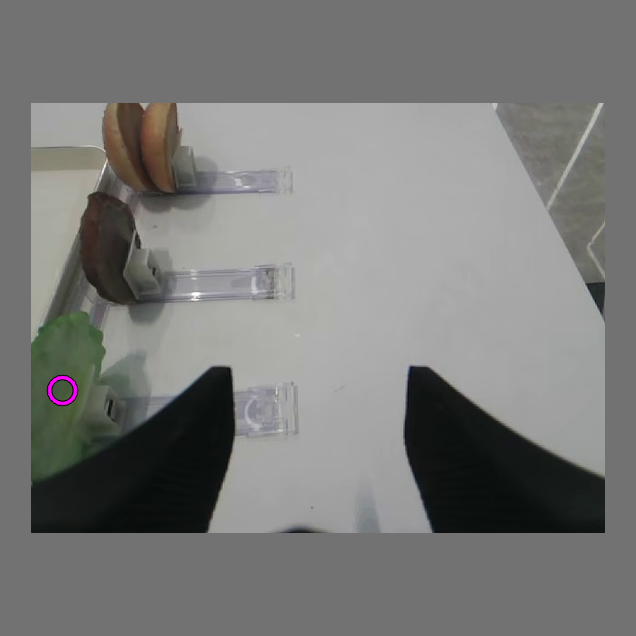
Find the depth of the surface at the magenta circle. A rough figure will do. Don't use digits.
twenty-seven centimetres
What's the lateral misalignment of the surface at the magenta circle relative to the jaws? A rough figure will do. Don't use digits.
left by fifteen centimetres
